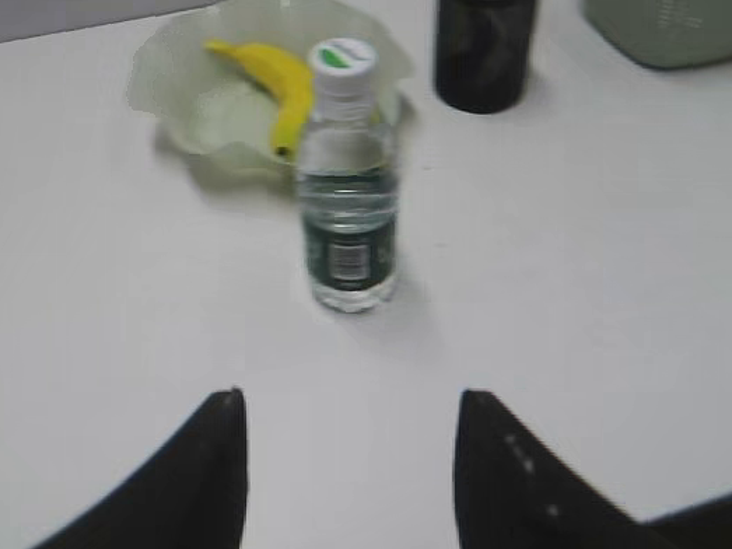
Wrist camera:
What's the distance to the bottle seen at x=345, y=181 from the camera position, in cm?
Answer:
35.3 cm from the camera.
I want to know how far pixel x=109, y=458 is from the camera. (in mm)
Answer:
Looks like 371 mm.
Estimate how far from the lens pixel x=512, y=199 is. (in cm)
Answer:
Approximately 50.0 cm.
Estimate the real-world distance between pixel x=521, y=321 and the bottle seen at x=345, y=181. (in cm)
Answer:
Around 15.3 cm, point to point.
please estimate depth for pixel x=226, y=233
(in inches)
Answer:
The depth is 18.7 in.
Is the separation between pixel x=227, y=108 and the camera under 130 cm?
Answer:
yes
